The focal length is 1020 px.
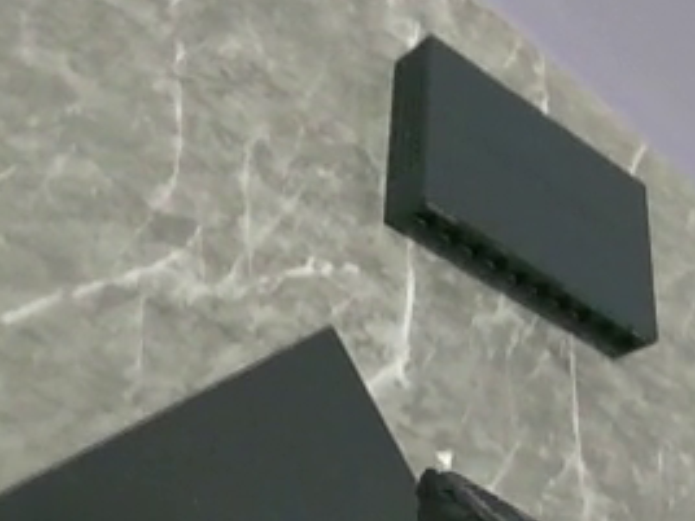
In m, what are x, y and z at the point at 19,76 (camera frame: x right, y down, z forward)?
(-0.117, -0.066, 0.357)

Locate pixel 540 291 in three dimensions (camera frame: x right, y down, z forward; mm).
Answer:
(88, 16, 495)

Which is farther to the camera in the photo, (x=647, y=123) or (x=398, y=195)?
(x=647, y=123)

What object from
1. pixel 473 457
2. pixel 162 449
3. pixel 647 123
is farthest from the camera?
pixel 647 123

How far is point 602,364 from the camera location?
0.531m

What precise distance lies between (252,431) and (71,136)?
12.7 centimetres

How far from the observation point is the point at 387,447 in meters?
0.367

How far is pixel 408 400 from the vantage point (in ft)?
1.391

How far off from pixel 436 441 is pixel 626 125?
1.004 feet

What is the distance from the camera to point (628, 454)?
514 mm

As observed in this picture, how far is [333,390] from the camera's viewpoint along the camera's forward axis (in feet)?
1.184

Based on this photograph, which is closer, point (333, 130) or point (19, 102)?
point (19, 102)

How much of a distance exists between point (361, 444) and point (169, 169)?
0.127 meters

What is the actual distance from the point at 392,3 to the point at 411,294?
16.9 cm

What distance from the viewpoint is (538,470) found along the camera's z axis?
0.462m

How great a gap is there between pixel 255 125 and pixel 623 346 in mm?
223

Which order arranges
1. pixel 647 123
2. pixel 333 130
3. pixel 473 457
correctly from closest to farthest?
pixel 473 457
pixel 333 130
pixel 647 123

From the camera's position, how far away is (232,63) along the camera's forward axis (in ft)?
1.437

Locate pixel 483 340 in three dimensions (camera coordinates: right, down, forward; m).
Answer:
(0.060, 0.037, 0.474)

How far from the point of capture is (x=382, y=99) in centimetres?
49.9

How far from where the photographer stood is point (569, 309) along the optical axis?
50.5 centimetres

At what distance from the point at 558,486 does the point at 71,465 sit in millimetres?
259

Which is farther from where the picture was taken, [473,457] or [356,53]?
[356,53]
